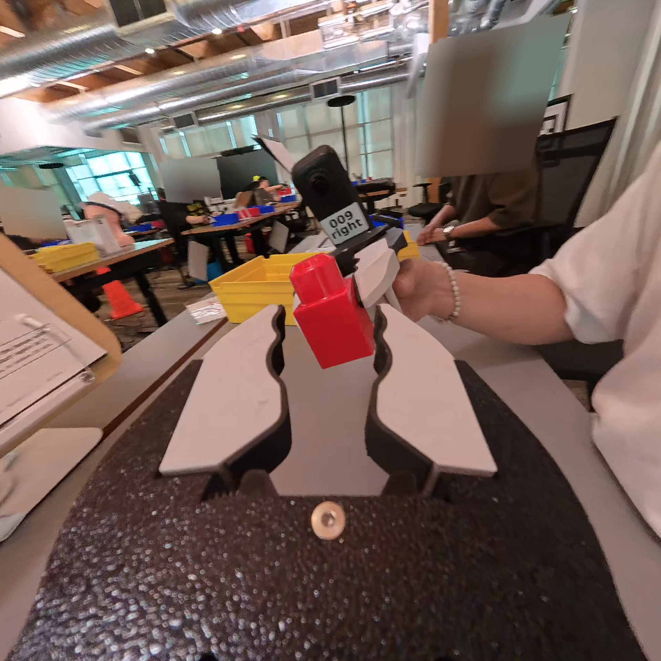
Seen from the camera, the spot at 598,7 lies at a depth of 2.5 m.
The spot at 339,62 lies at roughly 4.4 m from the camera.
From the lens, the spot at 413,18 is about 3.6 m away.
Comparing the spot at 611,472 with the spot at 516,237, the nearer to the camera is the spot at 611,472.
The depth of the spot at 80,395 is 0.3 m.
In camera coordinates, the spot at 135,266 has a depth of 1.9 m.
